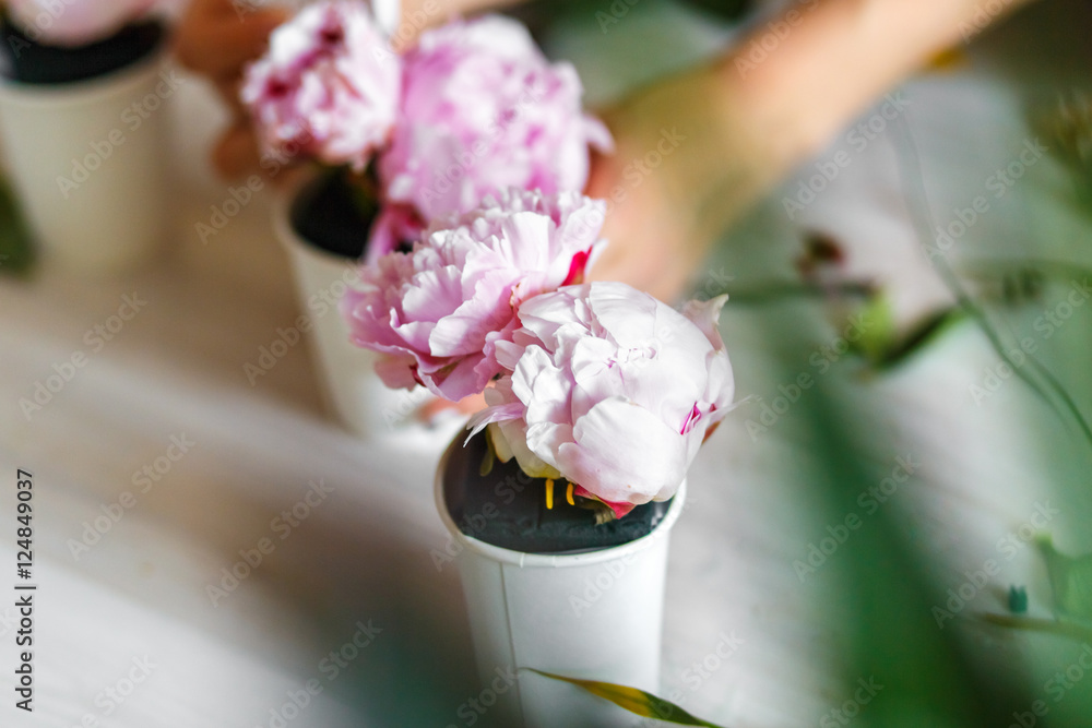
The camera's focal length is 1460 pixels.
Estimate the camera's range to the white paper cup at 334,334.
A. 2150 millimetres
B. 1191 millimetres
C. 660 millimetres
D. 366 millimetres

C.

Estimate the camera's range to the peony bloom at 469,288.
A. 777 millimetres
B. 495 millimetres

B.

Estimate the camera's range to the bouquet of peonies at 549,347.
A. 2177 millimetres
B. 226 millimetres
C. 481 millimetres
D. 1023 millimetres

C.

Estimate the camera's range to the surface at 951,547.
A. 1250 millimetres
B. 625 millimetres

B.

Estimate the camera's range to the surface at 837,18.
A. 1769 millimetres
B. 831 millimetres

B.

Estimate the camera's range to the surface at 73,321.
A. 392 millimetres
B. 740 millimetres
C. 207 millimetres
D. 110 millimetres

B.

